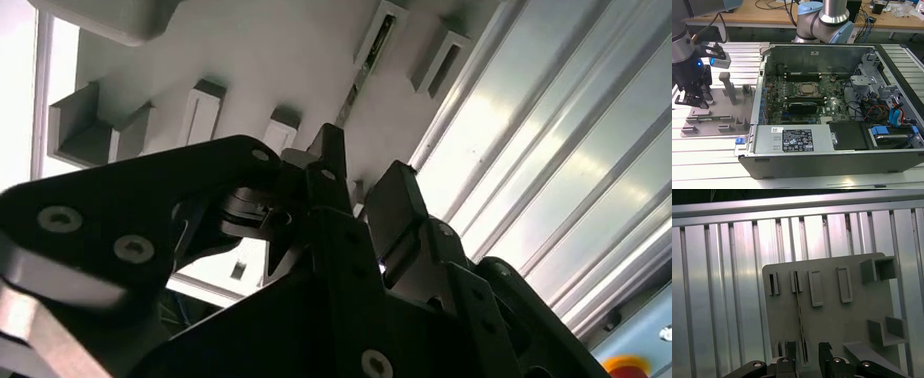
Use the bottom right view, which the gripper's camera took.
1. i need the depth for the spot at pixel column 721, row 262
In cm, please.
26.7 centimetres.
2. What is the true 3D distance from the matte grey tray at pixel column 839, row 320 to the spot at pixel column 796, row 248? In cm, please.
13.8 centimetres.
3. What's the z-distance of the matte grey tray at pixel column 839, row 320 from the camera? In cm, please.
25.9 centimetres.
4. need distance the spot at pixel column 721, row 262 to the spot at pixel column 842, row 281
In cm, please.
20.1 centimetres.
